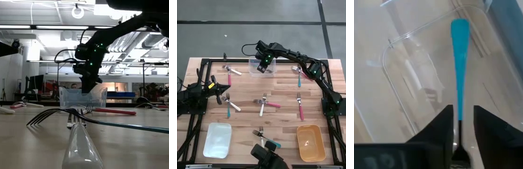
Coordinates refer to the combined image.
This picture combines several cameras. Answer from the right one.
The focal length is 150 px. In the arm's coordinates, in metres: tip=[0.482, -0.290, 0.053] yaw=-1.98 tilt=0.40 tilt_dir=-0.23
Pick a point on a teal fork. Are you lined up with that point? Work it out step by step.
Teal fork: pixel (459, 70)
Going straight down, the gripper lands at: (464, 104)
Error right in the image ≈ -0.004 m
Error up in the image ≈ 0.033 m
Image right, in the arm's axes = (cos(yaw), sin(yaw)) = (cos(-1.98), sin(-1.98)) = (-0.398, -0.917)
Image up, in the arm's axes = (-sin(yaw), cos(yaw)) = (0.917, -0.398)
Move = error right * image right + error up * image up = -0.004 * (-0.398, -0.917) + 0.033 * (0.917, -0.398) = (0.032, -0.009) m
Target = tip + move = (0.482, -0.290) + (0.032, -0.009) = (0.514, -0.299) m
Distance to move = sqrt(0.032^2 + (-0.009)^2) = 0.033 m
Lined up (within 0.02 m)? 0.033 >= 0.02, so no
